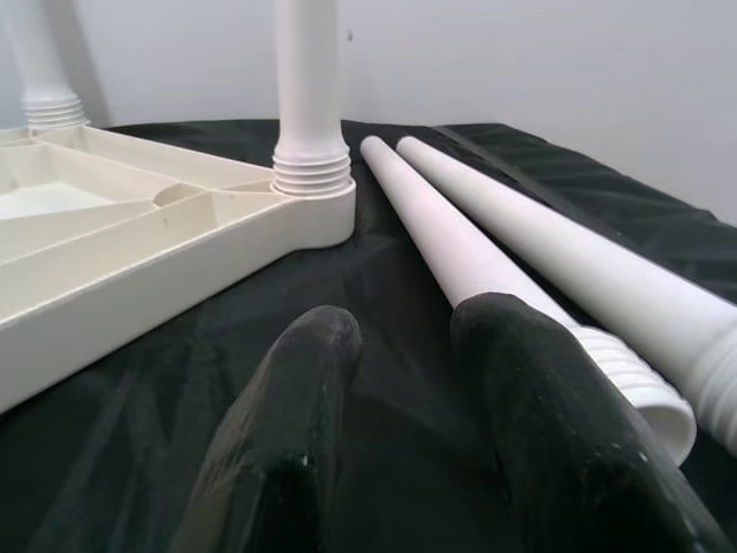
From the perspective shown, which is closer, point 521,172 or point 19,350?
point 19,350

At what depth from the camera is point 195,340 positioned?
0.643 ft

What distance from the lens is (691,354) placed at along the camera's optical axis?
0.398 ft

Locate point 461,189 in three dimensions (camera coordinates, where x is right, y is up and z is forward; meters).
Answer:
(0.055, 0.048, 0.280)

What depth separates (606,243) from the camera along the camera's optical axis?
0.176 meters

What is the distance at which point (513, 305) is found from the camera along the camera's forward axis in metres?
0.087

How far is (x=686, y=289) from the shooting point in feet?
0.453

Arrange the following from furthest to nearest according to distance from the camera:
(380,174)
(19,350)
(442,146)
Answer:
1. (442,146)
2. (380,174)
3. (19,350)

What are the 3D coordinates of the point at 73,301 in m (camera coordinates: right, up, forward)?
(-0.107, -0.011, 0.168)

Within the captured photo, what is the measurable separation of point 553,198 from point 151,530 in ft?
1.010

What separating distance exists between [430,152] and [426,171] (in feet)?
0.122

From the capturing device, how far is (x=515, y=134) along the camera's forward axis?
487 mm

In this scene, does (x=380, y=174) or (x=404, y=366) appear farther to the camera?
(x=380, y=174)

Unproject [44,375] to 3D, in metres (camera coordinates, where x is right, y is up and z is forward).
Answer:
(-0.116, -0.038, 0.166)

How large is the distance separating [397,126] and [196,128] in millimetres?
220

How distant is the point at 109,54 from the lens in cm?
45.7

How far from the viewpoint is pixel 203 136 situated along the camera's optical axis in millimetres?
482

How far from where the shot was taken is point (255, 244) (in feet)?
0.792

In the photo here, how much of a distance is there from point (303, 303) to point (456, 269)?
3.00 inches

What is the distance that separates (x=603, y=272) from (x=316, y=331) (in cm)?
12.1

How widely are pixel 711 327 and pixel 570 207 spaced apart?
214 mm

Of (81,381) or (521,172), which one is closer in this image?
(81,381)

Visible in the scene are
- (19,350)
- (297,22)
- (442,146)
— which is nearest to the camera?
(19,350)
